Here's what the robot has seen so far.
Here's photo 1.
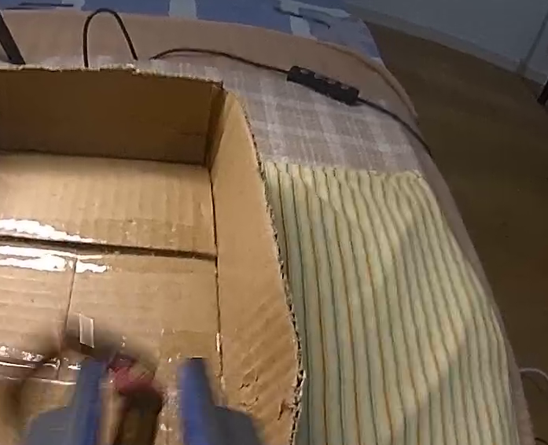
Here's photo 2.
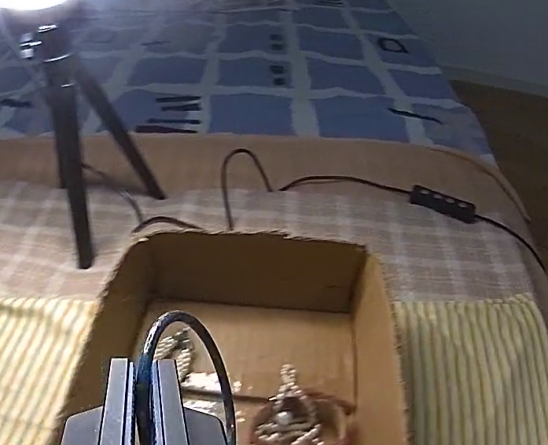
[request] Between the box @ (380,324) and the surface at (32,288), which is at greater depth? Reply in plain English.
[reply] I'd go with the surface at (32,288).
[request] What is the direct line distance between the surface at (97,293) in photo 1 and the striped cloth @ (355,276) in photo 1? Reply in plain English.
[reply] Roughly 151 millimetres.
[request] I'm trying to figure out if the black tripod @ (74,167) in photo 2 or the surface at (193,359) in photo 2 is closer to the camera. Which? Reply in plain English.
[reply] The surface at (193,359) in photo 2, by the look of it.
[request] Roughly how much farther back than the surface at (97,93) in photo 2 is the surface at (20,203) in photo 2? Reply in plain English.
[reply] Around 68 millimetres deeper.
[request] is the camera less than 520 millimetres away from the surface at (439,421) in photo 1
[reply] Yes
